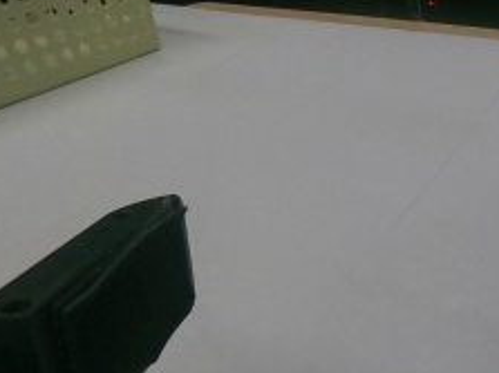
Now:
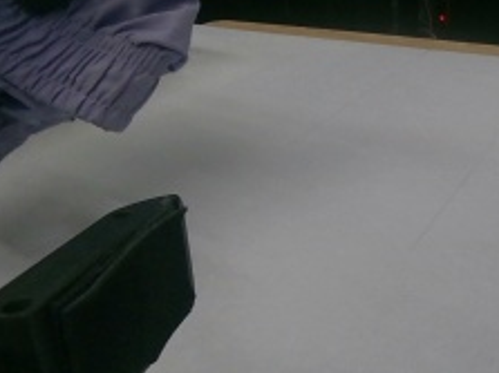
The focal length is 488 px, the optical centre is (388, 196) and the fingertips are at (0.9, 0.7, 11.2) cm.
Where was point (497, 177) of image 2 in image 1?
[482, 159]
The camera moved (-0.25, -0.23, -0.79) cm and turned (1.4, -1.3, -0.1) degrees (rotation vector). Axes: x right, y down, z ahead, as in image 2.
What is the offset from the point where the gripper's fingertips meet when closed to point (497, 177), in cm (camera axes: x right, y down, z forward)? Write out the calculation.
Match in image 1: (482, 159)
Lens distortion: small
Corrected for the turn = (482, 159) rotated by (-1.4, 1.3, 0.1) degrees = (493, 171)
Shift in y = 171 − 177 = -6 px, too small to triangulate
Depth ≈ 27.3 cm
Right of the camera = (x − centre x) × depth / focal length = (497 − 388) × 27.3 / 488 = 6.1 cm
Down from the camera = (y − centre y) × depth / focal length = (177 − 196) × 27.3 / 488 = -1.1 cm
From the fingertips = (right, down, depth) − fingertips = (6.1, -1.1, 27.3) − (0.9, 0.7, 11.2) = (5.2, -1.8, 16.1) cm
Would the fingertips close on that exact spot? no
